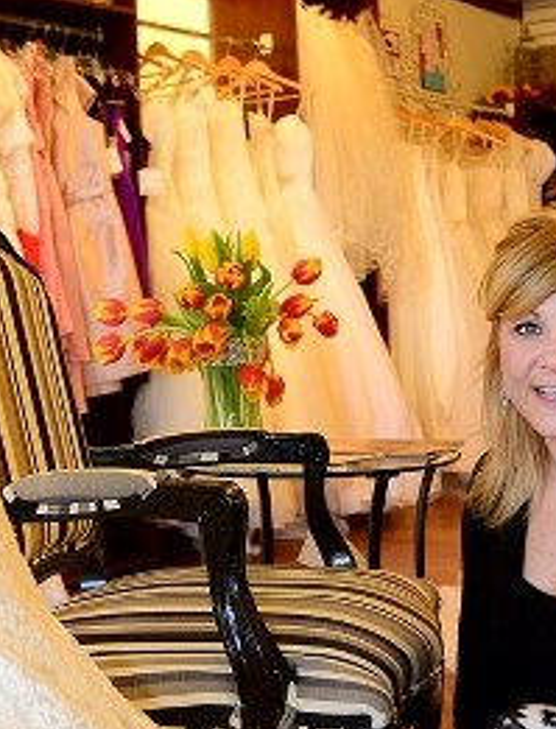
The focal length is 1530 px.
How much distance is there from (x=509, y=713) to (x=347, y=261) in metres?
4.44

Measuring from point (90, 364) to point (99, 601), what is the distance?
8.99 ft

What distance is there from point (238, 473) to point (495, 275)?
47.8 inches

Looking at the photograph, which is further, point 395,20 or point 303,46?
point 395,20

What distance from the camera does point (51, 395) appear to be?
2468 mm

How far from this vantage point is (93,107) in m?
5.00

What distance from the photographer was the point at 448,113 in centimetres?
770

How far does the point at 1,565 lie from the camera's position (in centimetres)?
125

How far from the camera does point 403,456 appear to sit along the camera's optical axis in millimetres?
2841

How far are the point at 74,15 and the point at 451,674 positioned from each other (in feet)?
8.57

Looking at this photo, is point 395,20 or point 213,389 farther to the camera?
point 395,20

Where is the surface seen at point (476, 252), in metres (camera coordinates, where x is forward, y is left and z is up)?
(7.00, -0.90, 0.50)

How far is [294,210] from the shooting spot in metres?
5.66

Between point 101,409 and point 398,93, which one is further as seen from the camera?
point 398,93

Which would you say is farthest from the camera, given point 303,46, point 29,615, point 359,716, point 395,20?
point 395,20

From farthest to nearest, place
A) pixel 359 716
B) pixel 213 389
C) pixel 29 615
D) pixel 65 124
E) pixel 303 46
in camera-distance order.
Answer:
pixel 303 46
pixel 65 124
pixel 213 389
pixel 359 716
pixel 29 615

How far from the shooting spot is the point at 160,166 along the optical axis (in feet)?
17.4

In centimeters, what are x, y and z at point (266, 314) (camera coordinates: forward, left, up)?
(312, 2, 10)

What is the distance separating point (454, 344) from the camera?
6.63 metres

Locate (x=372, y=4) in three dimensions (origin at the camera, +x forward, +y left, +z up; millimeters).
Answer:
(6594, -399, 1503)

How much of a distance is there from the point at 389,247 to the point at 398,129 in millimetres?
570

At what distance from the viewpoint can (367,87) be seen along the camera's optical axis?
6142 mm

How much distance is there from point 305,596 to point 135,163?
10.8 ft
